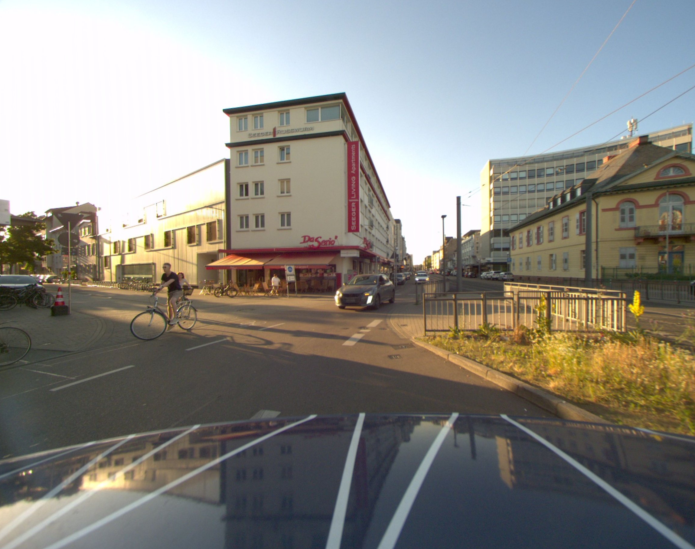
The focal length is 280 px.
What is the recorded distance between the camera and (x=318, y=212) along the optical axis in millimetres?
22954

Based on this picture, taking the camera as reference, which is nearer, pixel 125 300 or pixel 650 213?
pixel 125 300

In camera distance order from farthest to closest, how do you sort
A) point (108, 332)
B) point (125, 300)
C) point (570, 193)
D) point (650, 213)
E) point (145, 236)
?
point (145, 236)
point (570, 193)
point (650, 213)
point (125, 300)
point (108, 332)

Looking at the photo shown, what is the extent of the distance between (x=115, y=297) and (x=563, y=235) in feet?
149

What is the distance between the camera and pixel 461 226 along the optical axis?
17.9 m

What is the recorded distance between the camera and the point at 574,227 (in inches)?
1153

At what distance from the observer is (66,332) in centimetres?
880

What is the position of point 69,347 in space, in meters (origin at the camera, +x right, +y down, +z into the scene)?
(-6.55, 1.73, 6.91)

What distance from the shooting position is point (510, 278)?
41.1 metres

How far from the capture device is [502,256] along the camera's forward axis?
61.3 meters

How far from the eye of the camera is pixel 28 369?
18.3 feet

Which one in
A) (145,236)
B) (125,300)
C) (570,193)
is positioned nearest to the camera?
(125,300)

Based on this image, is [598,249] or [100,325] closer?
[100,325]

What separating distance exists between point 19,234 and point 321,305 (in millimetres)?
42034

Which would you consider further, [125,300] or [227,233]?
[227,233]

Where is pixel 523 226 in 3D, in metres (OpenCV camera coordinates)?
(28.90, -7.83, 43.56)

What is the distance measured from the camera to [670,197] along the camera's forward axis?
24.8 metres

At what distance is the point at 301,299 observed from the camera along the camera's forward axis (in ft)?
57.1

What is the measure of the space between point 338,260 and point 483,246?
59988 millimetres

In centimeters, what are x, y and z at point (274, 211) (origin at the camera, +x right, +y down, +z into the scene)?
(-610, -531, 2388)

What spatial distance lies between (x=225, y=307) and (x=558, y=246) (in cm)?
3732

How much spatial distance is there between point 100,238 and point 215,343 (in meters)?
56.7

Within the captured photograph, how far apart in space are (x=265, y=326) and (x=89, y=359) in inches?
156
